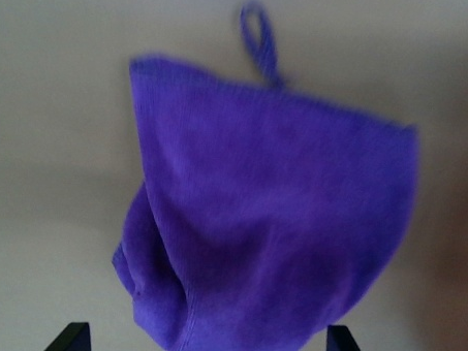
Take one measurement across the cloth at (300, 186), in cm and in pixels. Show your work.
Actual size ≈ 14.9 cm
Edges: (143, 172), (412, 196)
Size in pixels = √((412 − 143)² + (196 − 172)²) = 270 px
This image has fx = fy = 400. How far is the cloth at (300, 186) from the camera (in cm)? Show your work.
Depth = focal length × actual size / size in pixels = 400 × 14.9 / 270 = 22.1 cm
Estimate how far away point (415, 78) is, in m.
0.200
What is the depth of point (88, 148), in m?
0.223
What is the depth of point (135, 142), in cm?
22.0
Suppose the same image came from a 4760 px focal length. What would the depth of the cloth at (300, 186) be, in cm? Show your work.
Depth = focal length × actual size / size in pixels = 4760 × 14.9 / 270 = 262.7 cm
